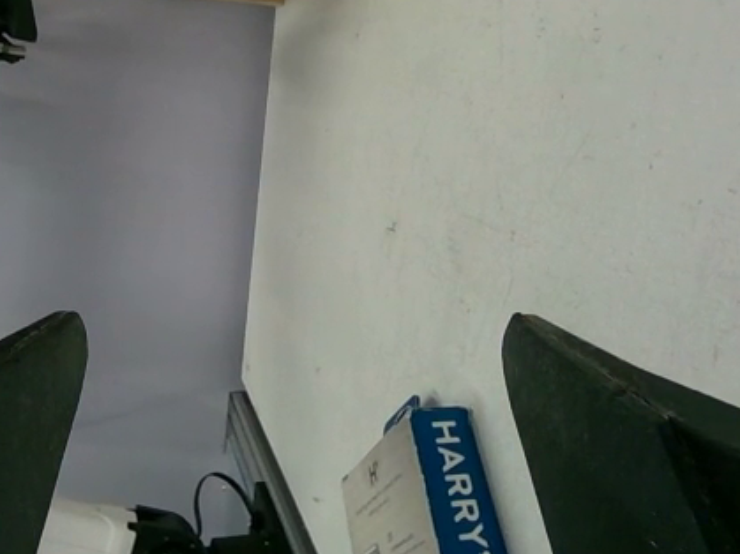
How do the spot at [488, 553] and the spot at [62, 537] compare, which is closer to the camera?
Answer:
The spot at [488, 553].
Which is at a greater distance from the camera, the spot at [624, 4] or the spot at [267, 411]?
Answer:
The spot at [267, 411].
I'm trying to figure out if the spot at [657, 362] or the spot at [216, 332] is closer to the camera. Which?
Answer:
The spot at [657, 362].
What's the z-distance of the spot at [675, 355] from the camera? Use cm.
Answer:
Approx. 24 cm.
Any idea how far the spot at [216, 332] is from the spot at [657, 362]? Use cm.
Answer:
Approx. 72 cm.
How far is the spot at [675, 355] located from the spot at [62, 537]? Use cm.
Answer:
Approx. 56 cm.
